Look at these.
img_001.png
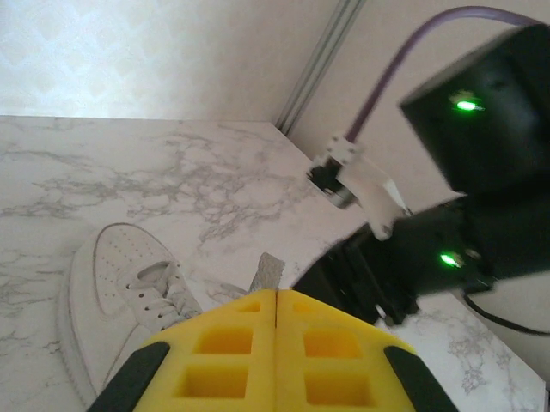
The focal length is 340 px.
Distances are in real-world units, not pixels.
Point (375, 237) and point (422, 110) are 9.0 cm apart.
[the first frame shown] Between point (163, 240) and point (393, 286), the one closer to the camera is point (393, 286).
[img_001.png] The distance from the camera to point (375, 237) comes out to 22.4 cm.
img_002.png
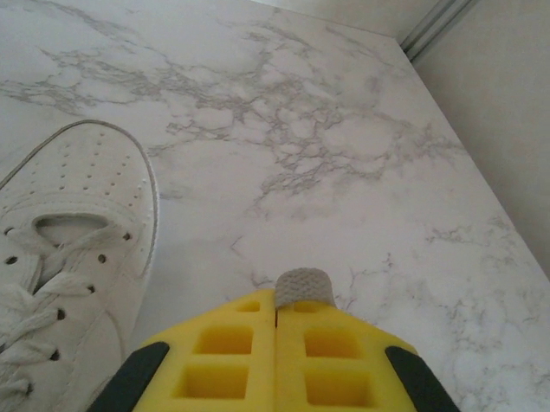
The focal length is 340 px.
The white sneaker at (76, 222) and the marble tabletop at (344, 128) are 30.7 cm apart.
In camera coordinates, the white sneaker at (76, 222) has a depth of 13.5 cm.
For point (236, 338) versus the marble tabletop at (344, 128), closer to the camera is point (236, 338).
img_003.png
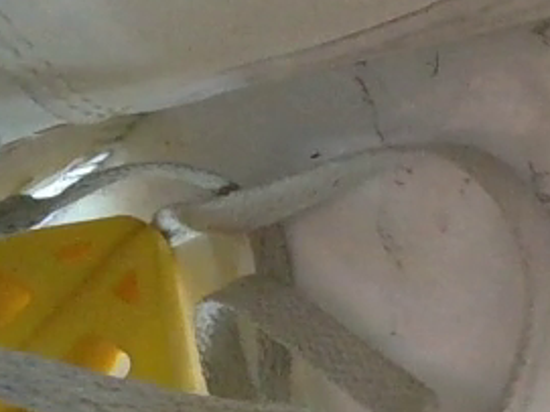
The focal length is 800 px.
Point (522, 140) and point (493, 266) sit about 1.8 cm from each other.
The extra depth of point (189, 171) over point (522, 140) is 4.8 cm.
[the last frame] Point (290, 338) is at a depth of 13.1 cm.
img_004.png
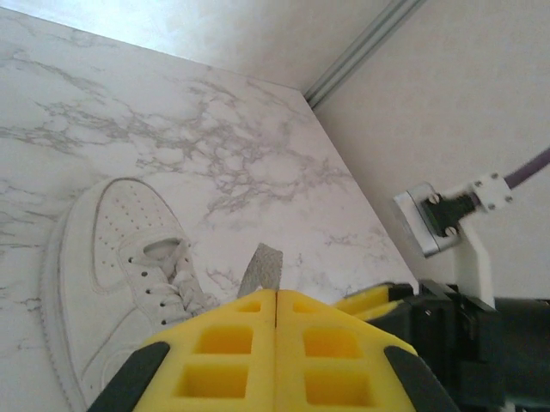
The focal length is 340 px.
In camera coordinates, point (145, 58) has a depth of 45.5 cm.
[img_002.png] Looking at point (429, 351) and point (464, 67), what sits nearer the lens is point (429, 351).
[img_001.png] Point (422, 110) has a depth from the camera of 16.7 cm.
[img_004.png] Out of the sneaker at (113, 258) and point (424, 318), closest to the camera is point (424, 318).
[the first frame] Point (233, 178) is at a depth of 54.9 cm.
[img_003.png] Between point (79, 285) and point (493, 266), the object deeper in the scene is point (79, 285).
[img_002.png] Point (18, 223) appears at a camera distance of 13.0 cm.
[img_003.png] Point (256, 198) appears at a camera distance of 13.3 cm.
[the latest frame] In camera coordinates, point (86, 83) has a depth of 36.6 cm.
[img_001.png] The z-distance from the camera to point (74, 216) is 35.7 cm.
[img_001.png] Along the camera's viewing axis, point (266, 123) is 78.4 cm out.
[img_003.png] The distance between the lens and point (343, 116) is 12.0 cm.
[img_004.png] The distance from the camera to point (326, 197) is 56.3 cm.
